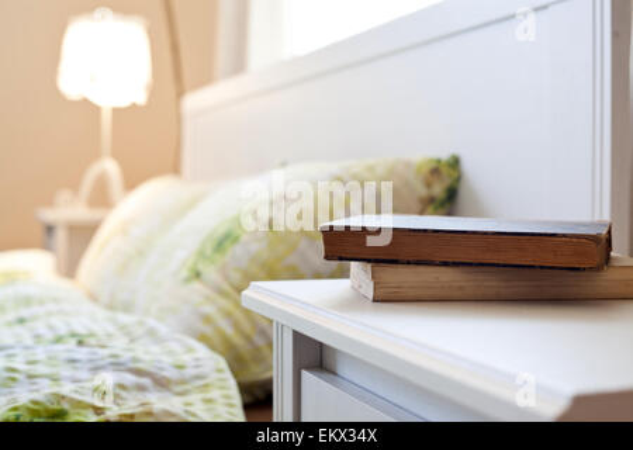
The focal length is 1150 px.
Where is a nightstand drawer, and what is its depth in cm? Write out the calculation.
Location: (343, 401)
Opposite edges: (301, 390), (421, 419)
Apparent span = √((421 − 301)² + (419 − 390)²) = 123 px
True span ≈ 10.3 cm
Distance from the camera = focal length × true span ÷ apparent span = 1150 × 10.3 ÷ 123 = 96.3 cm
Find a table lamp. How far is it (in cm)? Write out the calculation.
Location: (106, 80)
Opposite edges: (107, 9), (110, 201)
Apparent span = √((110 − 107)² + (201 − 9)²) = 192 px
True span ≈ 42.8 cm
Distance from the camera = focal length × true span ÷ apparent span = 1150 × 42.8 ÷ 192 = 256.4 cm
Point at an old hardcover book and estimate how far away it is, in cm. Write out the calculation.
Location: (467, 241)
Opposite edges: (324, 238), (608, 246)
Apparent span = √((608 − 324)² + (246 − 238)²) = 284 px
True span ≈ 23.6 cm
Distance from the camera = focal length × true span ÷ apparent span = 1150 × 23.6 ÷ 284 = 95.6 cm
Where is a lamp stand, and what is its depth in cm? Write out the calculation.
Location: (103, 166)
Opposite edges: (86, 206), (110, 107)
Apparent span = √((110 − 86)² + (206 − 107)²) = 102 px
True span ≈ 23.5 cm
Distance from the camera = focal length × true span ÷ apparent span = 1150 × 23.5 ÷ 102 = 265.0 cm
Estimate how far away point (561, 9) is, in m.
1.318
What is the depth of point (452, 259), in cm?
95.3
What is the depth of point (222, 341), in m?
1.353
